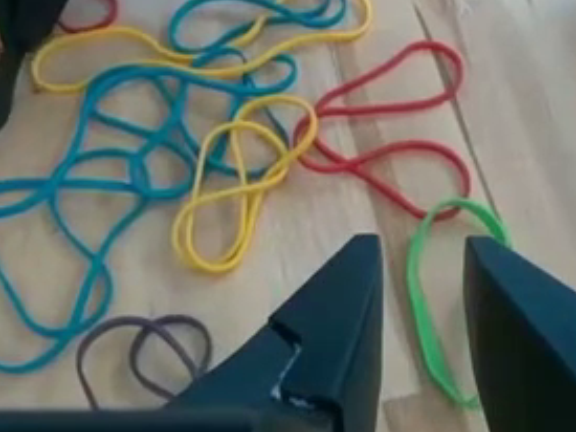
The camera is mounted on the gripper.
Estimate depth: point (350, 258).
3.7 in
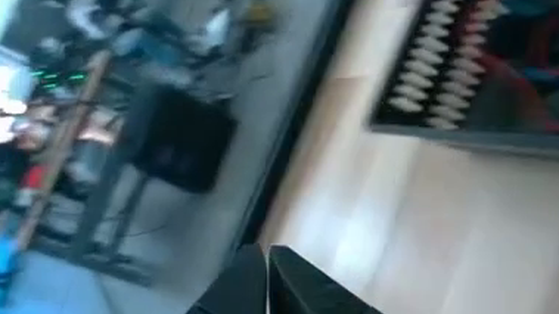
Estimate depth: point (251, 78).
109.7 in
